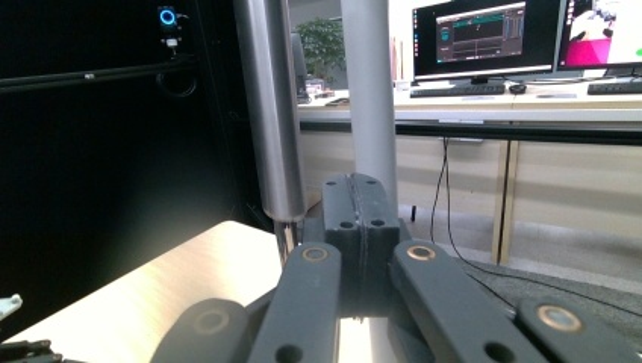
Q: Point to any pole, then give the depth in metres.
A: <368, 91>, 0.134 m
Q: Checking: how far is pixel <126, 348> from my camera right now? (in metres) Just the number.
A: 0.454
